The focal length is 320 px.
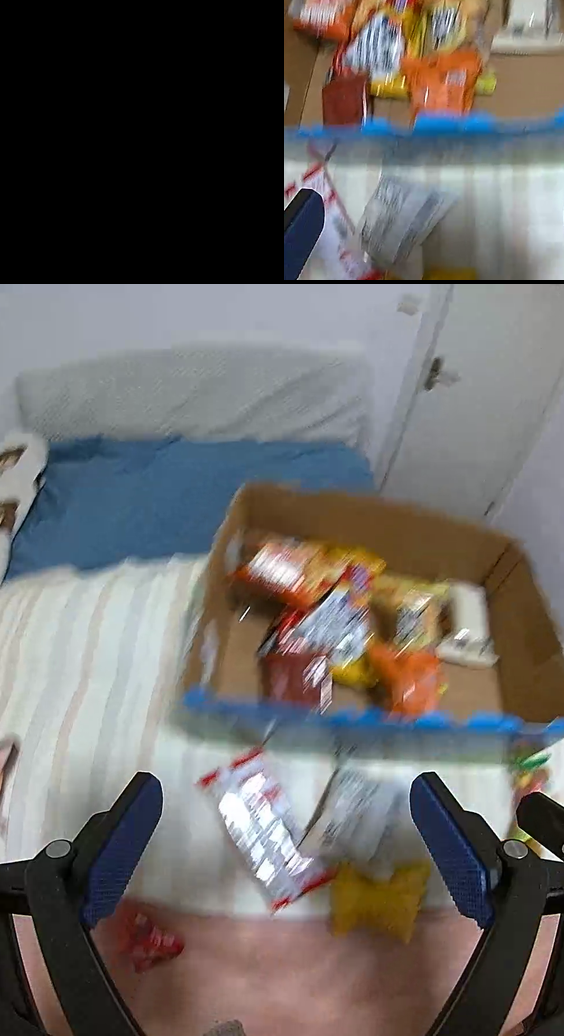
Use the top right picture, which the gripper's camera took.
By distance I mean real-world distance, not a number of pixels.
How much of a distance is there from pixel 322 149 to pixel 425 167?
3.84 inches

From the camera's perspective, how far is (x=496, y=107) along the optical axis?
309mm

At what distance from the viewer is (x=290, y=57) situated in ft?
1.166

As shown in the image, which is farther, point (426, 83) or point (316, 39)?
point (316, 39)

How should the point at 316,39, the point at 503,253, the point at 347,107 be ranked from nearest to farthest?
the point at 503,253 → the point at 347,107 → the point at 316,39

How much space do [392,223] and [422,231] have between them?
29 mm

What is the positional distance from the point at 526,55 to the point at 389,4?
0.534 feet

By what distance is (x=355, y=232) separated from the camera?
311 millimetres

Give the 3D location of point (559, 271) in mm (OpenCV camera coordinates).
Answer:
(115, 117, 247)

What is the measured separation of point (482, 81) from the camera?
1.007 feet

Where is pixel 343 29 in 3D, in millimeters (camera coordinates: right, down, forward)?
(-90, -119, 332)

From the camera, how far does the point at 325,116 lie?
1.114 feet

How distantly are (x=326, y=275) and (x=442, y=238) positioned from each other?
0.129 m

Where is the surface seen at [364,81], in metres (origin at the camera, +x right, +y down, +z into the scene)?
(-0.062, -0.060, 0.331)

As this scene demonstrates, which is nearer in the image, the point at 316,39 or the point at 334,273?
the point at 334,273

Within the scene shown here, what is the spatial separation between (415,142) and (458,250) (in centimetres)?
11.5

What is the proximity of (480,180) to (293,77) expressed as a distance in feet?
0.806

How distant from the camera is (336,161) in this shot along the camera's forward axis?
1.078 feet

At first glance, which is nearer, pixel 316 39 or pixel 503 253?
pixel 503 253

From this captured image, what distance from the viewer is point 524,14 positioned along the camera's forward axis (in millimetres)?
298

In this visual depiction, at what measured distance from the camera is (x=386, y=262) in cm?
28.2

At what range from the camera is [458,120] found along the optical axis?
196 mm

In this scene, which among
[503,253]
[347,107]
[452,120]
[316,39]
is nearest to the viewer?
[452,120]
